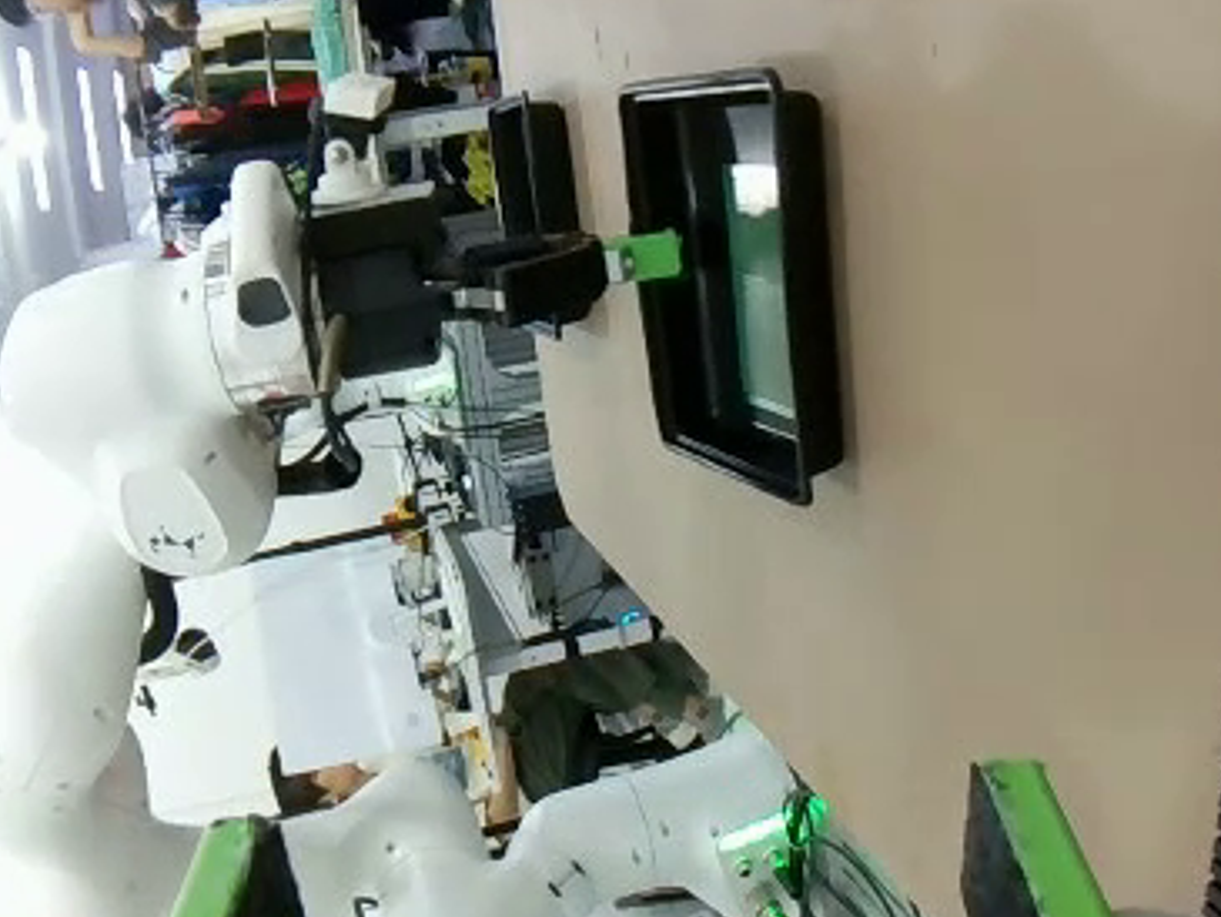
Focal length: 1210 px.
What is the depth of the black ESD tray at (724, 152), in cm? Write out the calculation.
Physical size ~ 20.3 cm
Edge pixels: (716, 73), (755, 483)
Size in the image = sqrt((755 - 716)**2 + (483 - 73)**2) = 412 px
Depth = focal length * physical size / size in the image = 1210 * 20.3 / 412 = 59.6 cm
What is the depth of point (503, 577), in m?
3.048
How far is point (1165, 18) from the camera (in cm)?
28.9
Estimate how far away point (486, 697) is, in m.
2.702
